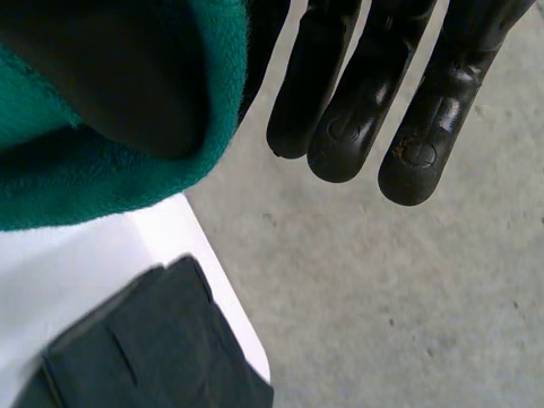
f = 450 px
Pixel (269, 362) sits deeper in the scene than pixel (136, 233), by 0.213m.
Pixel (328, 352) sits 0.723m from the camera.
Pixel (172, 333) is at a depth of 0.381m.
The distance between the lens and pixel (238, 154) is 0.683m.
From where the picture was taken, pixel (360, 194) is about 0.661m away.
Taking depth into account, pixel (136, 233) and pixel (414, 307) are 0.425m apart.
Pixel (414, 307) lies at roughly 0.681m from the camera.
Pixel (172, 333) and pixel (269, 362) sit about 0.402m from each other.
